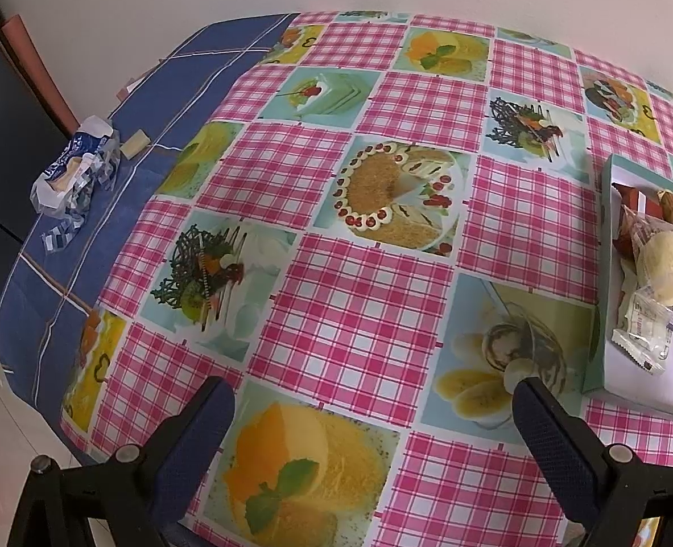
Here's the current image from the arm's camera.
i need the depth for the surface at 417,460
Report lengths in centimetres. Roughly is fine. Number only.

20

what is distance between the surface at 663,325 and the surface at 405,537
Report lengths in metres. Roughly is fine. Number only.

0.24

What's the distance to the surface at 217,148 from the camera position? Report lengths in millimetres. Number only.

359

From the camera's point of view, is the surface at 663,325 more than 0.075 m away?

Yep.

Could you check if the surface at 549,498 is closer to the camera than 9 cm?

Nope.

